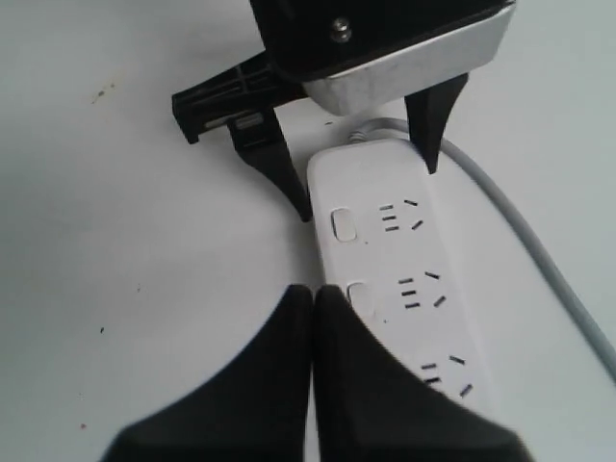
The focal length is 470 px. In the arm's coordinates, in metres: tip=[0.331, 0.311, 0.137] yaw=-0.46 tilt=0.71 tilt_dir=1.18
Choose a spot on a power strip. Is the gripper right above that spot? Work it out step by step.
Power strip: at (383, 254)
Going straight down, the gripper lands at: (317, 365)
Offset right in the picture ≈ 0.035 m
Offset up in the picture ≈ 0.055 m
Picture right, in the arm's axes = (cos(yaw), sin(yaw)) = (cos(-0.46), sin(-0.46)) = (0.896, -0.444)
Picture up, in the arm's axes = (-sin(yaw), cos(yaw)) = (0.444, 0.896)
Move = offset right * picture right + offset up * picture up = 0.035 * (0.896, -0.444) + 0.055 * (0.444, 0.896) = (0.056, 0.034) m
New position = tip + move = (0.331, 0.311) + (0.056, 0.034) = (0.387, 0.345) m
Distance to move = sqrt(0.056^2 + 0.034^2) = 0.066 m
Lined up (within 0.02 m)? 0.066 >= 0.02, so no
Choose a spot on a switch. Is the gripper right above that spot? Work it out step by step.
Switch: at (343, 223)
Going straight down, the gripper lands at: (317, 365)
Offset right in the picture ≈ 0.013 m
Offset up in the picture ≈ 0.072 m
Picture right, in the arm's axes = (cos(yaw), sin(yaw)) = (cos(-0.46), sin(-0.46)) = (0.896, -0.444)
Picture up, in the arm's axes = (-sin(yaw), cos(yaw)) = (0.444, 0.896)
Move = offset right * picture right + offset up * picture up = 0.013 * (0.896, -0.444) + 0.072 * (0.444, 0.896) = (0.044, 0.059) m
New position = tip + move = (0.331, 0.311) + (0.044, 0.059) = (0.375, 0.370) m
Distance to move = sqrt(0.044^2 + 0.059^2) = 0.074 m
Lined up (within 0.02 m)? 0.074 >= 0.02, so no
